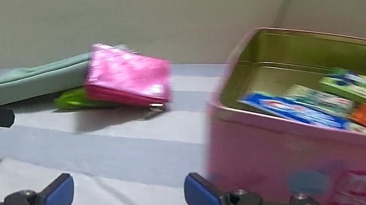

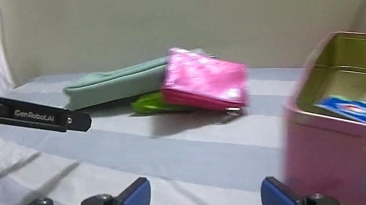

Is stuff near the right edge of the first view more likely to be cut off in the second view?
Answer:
yes
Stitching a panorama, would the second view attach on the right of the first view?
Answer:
no
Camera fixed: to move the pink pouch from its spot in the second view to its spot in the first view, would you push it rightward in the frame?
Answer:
no
